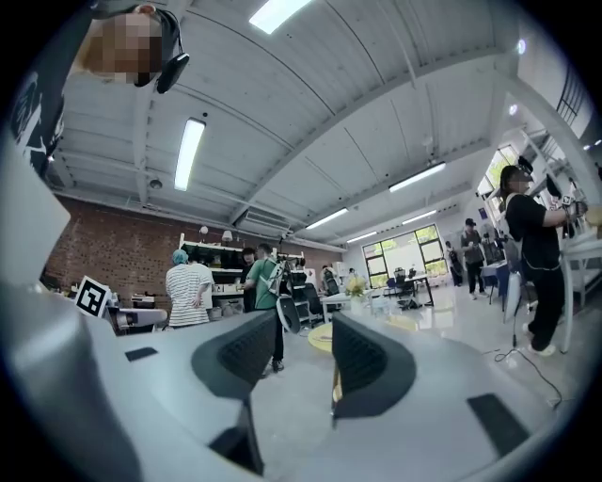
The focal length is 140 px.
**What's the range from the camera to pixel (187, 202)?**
258 centimetres

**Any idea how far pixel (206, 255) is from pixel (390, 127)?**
374 centimetres

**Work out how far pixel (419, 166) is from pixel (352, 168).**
155 centimetres

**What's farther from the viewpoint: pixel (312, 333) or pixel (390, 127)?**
pixel (390, 127)

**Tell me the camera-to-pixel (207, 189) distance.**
215 centimetres

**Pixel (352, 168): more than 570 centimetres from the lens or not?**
no

